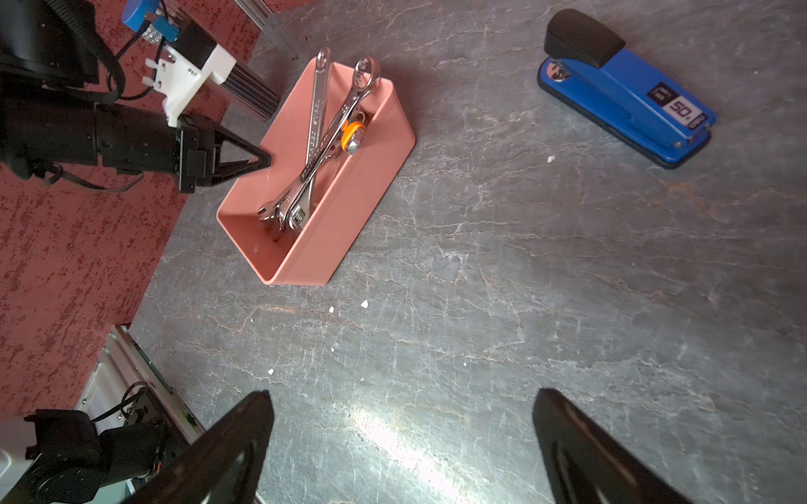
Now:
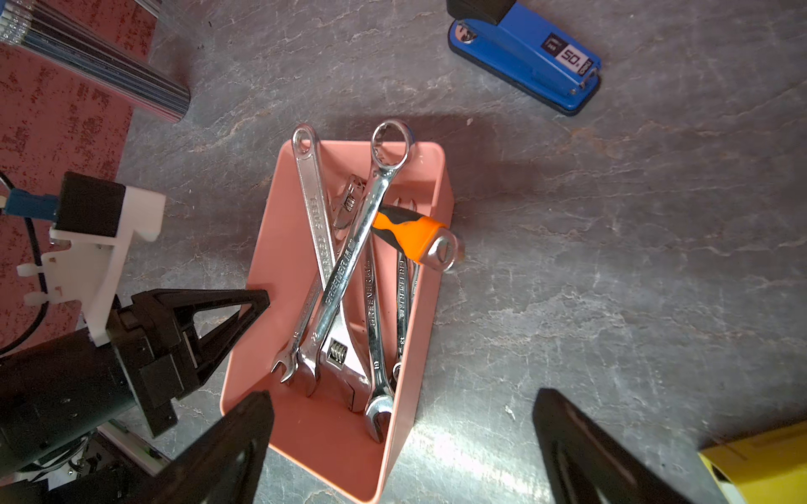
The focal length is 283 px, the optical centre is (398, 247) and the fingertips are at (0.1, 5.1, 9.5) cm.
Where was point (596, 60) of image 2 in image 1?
[711, 115]
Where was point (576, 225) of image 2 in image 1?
[663, 286]
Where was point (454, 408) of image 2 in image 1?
[496, 453]
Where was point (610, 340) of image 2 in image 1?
[692, 423]
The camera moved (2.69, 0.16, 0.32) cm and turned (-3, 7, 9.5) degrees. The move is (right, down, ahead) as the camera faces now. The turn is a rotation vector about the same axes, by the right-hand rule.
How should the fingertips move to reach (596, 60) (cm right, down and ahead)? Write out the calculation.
Match in image 1: (711, 115)
Lens distortion: small
Without the rotation = (711, 115) rotated by (3, -7, -9.5) degrees = (627, 69)
Disparity in x = 627 - 596 = 31 px
Pixels from centre = 627 - 398 = 229 px
Depth = (focal length · move right - pixels from centre · move ahead) / disparity = (283 · 2.69 - 229 · 0.32) / 31 = (761.27 - 73.28) / 31 = 687.99 / 31 = 22.2 cm
Right of the camera ≈ 15.6 cm
Down from the camera ≈ -13.7 cm
Offset = (right, down, depth) - fingertips = (15.6, -13.7, 22.2) - (0.1, 5.1, 9.5) = (15.5, -18.8, 12.7) cm
Would the fingertips close on that exact spot? no
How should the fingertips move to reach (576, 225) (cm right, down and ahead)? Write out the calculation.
Match in image 1: (663, 286)
Lens distortion: small
Without the rotation = (663, 286) rotated by (3, -7, -9.5) degrees = (605, 231)
Disparity in x = 605 - 576 = 29 px
Pixels from centre = 605 - 398 = 207 px
Depth = (focal length · move right - pixels from centre · move ahead) / disparity = (283 · 2.69 - 207 · 0.32) / 29 = (761.27 - 66.24) / 29 = 695.03 / 29 = 24.0 cm
Right of the camera ≈ 15.2 cm
Down from the camera ≈ -1.7 cm
Offset = (right, down, depth) - fingertips = (15.2, -1.7, 24.0) - (0.1, 5.1, 9.5) = (15.1, -6.8, 14.5) cm
Would the fingertips close on that exact spot? no
